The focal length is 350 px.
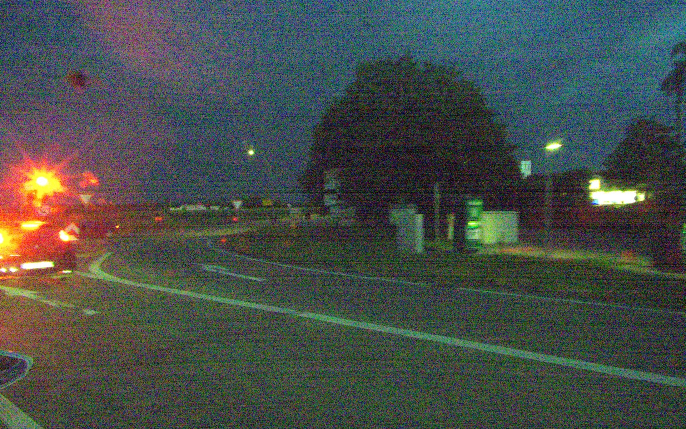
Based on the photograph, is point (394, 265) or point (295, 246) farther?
point (295, 246)

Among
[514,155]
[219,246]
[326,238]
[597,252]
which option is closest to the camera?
[597,252]

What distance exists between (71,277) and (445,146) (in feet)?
64.5

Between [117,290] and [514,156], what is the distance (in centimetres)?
4288

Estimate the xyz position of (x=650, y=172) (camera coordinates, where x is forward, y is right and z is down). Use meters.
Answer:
(32.87, 28.75, -4.40)

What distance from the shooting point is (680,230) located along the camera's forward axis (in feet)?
30.0

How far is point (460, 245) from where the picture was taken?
14.3 metres

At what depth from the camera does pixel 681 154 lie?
109ft

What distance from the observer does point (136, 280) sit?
8922mm

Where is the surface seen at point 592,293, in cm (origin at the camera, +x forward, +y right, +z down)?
(723, 514, 144)

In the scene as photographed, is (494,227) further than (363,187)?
No

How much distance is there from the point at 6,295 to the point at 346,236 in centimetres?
1765

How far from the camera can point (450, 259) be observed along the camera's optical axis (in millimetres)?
12286

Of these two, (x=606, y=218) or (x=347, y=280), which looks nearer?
(x=347, y=280)

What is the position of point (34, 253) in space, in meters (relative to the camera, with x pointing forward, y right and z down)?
(7.60, -6.70, 0.67)

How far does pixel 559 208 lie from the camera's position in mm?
31263

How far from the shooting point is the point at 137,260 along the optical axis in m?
12.9

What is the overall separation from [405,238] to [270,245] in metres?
7.05

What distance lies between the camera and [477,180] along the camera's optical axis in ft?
80.2

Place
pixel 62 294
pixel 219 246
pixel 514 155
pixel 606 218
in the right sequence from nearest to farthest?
pixel 62 294 → pixel 219 246 → pixel 606 218 → pixel 514 155

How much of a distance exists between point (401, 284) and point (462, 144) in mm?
16507

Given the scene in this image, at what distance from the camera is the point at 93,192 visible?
761 inches

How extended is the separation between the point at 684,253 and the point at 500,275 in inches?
182
